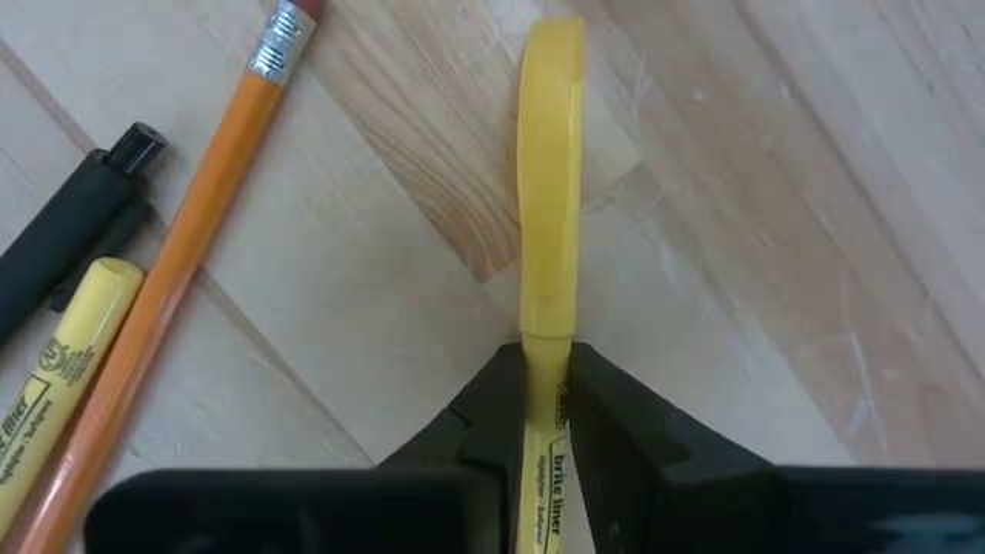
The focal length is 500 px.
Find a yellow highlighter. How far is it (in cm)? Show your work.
Location: (550, 154)
Edge pixels: (521, 285), (578, 285)
Span in the image = 578 - 521 = 57 px
Actual span ≈ 1.1 cm
Distance from the camera = focal length · actual span / span in the image = 500 · 1.1 / 57 = 9.6 cm
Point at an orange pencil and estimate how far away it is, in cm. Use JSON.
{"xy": [200, 216], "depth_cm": 9.3}
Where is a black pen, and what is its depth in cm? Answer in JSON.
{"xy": [62, 216], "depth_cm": 9.0}
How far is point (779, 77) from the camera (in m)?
0.097
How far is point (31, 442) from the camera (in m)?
0.096
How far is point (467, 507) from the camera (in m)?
0.035
